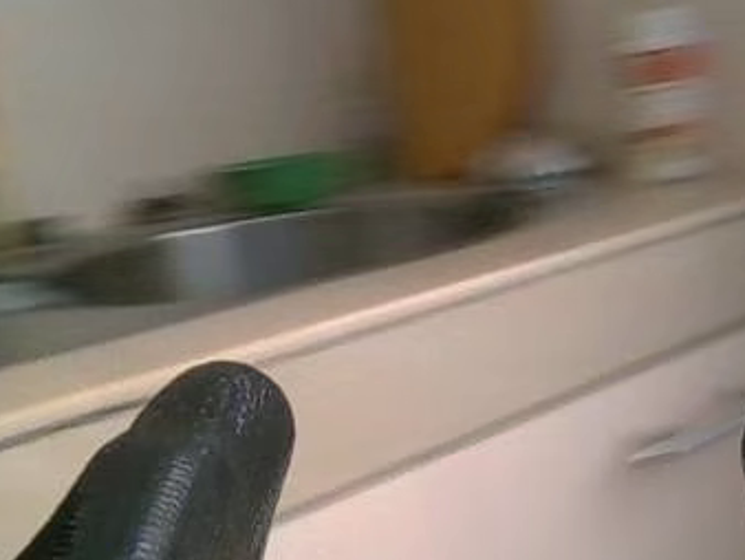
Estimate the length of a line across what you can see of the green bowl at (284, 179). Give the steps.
Real size: about 5.5 cm
Edges: (281, 156), (289, 211)
Size in the image = sqrt((289 - 281)^2 + (211 - 156)^2) = 56 px
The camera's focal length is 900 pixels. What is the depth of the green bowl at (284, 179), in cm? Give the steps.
Depth = focal length * real size / size in the image = 900 * 5.5 / 56 = 88.4 cm
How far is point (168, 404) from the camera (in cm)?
8.7
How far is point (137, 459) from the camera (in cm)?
7.4
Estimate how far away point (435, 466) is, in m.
0.469
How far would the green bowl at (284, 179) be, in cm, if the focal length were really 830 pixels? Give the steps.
Depth = focal length * real size / size in the image = 830 * 5.5 / 56 = 81.5 cm
